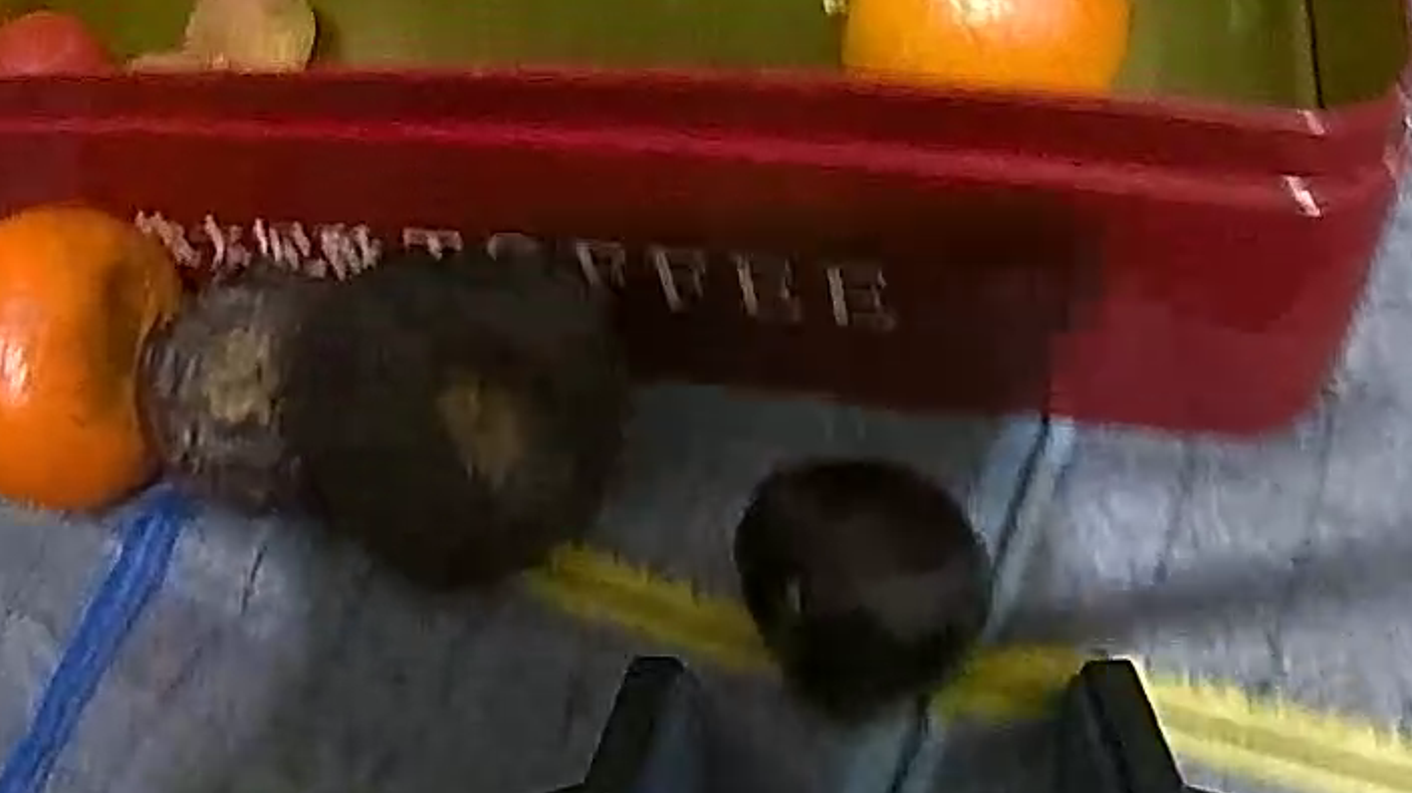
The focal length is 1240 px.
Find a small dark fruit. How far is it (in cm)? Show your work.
Pixel: (864, 579)
Endpoints: (811, 459), (921, 702)
Span in the image = √((921 − 811)² + (702 − 459)²) = 267 px
Real span ≈ 2.7 cm
Depth = focal length × real span ÷ span in the image = 1240 × 2.7 ÷ 267 = 12.5 cm
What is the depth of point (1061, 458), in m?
0.149
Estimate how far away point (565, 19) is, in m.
0.208
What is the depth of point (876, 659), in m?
0.118
